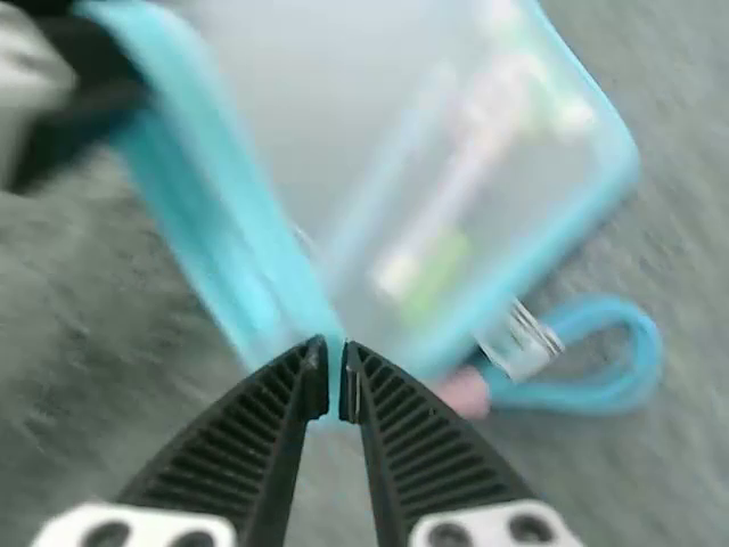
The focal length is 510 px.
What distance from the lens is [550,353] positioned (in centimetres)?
21.9

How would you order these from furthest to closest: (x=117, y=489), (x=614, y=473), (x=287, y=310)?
(x=614, y=473) → (x=117, y=489) → (x=287, y=310)

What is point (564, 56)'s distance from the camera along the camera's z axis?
269mm

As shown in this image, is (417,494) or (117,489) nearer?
(417,494)

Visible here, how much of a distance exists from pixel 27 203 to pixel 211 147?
127 mm

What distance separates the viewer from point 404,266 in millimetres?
220

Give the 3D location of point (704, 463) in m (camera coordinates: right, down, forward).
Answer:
(0.137, 0.079, 0.215)

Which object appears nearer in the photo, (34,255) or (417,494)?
(417,494)

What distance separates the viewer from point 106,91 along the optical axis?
11.1 cm

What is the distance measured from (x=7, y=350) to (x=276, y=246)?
12.7 centimetres

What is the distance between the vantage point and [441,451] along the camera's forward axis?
93mm

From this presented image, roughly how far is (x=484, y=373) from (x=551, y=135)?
12.3cm

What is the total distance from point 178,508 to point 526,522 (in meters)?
0.052

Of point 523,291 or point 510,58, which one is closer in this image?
point 523,291

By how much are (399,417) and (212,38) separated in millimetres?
210

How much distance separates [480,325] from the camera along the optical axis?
0.708ft

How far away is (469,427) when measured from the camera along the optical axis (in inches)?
3.89

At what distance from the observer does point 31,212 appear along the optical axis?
20.5 cm

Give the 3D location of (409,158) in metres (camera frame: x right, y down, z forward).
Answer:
(0.015, -0.053, 0.235)

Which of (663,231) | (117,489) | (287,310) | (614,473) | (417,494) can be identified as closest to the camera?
(417,494)

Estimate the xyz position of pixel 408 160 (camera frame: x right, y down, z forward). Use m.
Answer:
(0.015, -0.052, 0.235)

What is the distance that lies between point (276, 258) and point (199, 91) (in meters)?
0.044

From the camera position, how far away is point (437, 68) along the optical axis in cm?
25.3
